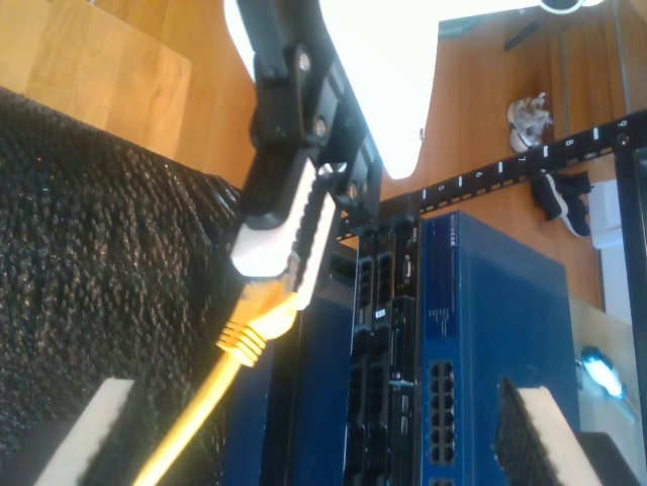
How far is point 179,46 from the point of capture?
170.8cm

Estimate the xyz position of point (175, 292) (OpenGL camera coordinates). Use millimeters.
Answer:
(-152, -50, -603)

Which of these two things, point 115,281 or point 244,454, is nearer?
point 115,281

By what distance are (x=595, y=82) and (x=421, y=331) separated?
9.028ft

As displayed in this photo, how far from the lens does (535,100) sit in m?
2.85

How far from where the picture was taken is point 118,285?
564 mm

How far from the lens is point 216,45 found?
180.4 cm

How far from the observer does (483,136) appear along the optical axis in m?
2.66

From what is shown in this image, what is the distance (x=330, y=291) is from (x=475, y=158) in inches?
76.76

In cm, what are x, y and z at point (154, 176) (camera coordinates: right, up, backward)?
(-17.4, 6.3, -60.8)

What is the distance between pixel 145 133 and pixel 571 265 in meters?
2.60

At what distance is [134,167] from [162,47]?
0.24 meters

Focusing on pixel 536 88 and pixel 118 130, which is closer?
pixel 118 130

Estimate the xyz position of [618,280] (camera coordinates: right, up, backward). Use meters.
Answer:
(1.376, -0.192, -2.972)

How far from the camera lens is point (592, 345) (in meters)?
0.76

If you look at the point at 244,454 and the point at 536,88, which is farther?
the point at 536,88

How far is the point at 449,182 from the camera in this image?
1.985ft

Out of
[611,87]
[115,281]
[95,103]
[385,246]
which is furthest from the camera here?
[611,87]

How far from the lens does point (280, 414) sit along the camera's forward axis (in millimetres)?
696

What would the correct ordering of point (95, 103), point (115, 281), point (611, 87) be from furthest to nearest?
point (611, 87) > point (95, 103) > point (115, 281)

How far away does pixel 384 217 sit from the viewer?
2.104 ft

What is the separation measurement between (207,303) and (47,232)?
0.555 ft

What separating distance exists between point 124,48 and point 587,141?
0.52 meters
